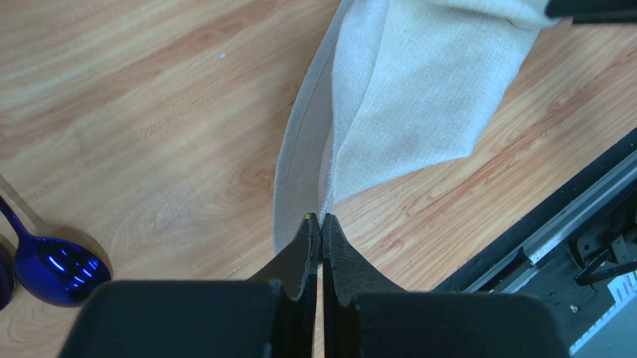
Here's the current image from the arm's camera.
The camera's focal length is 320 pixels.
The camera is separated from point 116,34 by 20 cm.
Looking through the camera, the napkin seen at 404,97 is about 25 cm away.
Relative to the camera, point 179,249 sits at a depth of 22 cm.
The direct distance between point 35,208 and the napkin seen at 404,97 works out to 26 cm.
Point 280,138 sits 24 cm from the camera.
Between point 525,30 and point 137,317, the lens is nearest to point 137,317.
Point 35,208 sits 20 cm from the camera.
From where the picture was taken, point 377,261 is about 27 cm away.
